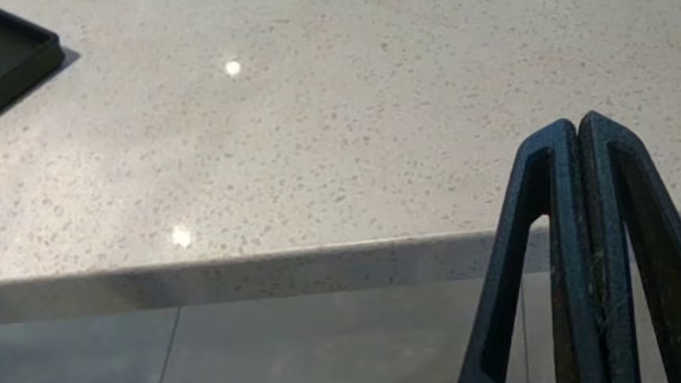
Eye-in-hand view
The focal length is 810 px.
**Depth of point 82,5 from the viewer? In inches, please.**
Point 82,5 sits about 23.1 inches away.

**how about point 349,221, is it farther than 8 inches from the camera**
yes

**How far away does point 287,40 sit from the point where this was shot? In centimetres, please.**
Close to 50.5 centimetres.

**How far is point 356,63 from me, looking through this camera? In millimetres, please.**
Somewhere near 474 millimetres.

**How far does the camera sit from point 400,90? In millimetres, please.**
That's 449 millimetres.

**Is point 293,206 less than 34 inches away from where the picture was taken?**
yes

